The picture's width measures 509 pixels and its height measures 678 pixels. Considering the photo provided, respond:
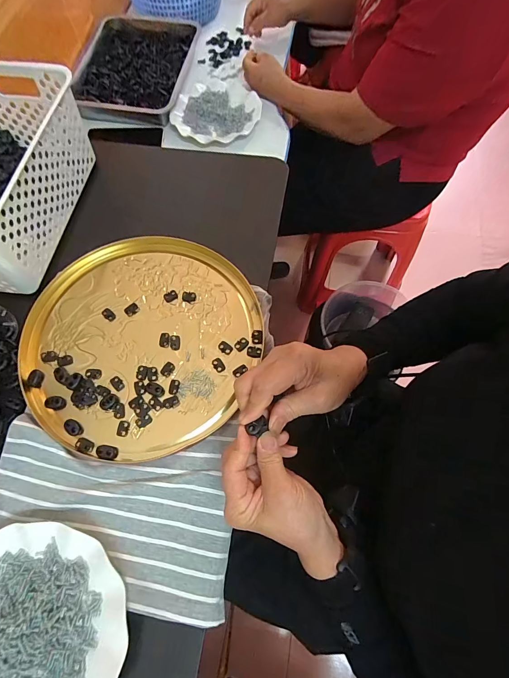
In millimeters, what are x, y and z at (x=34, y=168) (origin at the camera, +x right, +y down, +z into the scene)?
(-272, -204, 426)

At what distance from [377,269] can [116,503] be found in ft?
4.497

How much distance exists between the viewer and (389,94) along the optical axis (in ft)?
2.111

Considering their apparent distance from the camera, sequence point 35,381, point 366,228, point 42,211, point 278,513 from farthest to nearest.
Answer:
point 366,228, point 42,211, point 35,381, point 278,513

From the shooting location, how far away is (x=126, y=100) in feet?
2.588

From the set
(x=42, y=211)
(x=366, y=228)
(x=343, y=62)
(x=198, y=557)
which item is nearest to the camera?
(x=198, y=557)

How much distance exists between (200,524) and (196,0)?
1.144m

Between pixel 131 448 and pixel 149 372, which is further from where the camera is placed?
pixel 149 372

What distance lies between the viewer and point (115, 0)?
2.965ft

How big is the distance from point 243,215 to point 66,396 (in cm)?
45.0

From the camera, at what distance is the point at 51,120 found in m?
0.455

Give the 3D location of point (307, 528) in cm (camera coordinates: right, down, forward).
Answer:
(4.4, 16.3, 26.1)

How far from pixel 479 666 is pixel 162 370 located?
390mm

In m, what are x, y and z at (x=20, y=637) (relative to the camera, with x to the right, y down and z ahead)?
(-0.215, 0.275, 0.259)

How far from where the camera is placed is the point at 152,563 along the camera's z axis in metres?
0.302

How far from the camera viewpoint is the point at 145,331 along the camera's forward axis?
419 mm

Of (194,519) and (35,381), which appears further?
(35,381)

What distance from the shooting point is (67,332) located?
0.418 metres

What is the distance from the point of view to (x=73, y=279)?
0.452m

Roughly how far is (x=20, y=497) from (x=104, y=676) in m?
0.193

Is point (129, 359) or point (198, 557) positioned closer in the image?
point (198, 557)

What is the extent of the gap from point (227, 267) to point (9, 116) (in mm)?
432

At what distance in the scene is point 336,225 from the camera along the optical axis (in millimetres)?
926
